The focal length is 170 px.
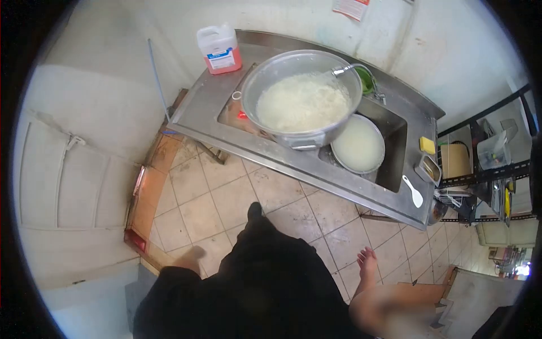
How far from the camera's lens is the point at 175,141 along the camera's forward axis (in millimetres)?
1674

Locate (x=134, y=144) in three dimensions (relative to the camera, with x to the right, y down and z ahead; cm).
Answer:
(-172.8, -38.4, 150.7)

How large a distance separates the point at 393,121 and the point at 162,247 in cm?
237.5

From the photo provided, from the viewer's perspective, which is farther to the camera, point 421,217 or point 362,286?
point 421,217

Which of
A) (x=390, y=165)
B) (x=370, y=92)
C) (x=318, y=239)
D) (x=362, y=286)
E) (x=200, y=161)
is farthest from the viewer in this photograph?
(x=200, y=161)

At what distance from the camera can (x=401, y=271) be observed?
1.37 metres

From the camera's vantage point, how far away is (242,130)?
0.79 meters

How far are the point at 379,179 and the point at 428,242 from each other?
1.43 metres

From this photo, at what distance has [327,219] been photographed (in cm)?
152.1

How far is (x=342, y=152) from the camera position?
91.7 cm

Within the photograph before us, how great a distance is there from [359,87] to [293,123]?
0.33 metres

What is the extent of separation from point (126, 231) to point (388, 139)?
286.8 cm

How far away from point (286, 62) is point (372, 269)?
963 mm

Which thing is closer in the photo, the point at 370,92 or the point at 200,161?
the point at 370,92

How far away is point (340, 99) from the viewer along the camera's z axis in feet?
2.53

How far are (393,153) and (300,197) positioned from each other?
911 mm

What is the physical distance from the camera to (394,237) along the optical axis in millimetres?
1431

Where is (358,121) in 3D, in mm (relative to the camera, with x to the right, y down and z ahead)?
(472, -328, 935)

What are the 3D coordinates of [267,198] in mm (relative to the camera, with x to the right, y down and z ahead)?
(-110, 200, 1559)

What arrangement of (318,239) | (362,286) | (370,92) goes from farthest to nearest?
(318,239) → (370,92) → (362,286)

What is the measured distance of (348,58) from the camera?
0.84 m

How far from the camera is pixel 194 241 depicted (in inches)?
59.12

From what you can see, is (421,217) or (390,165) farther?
(390,165)
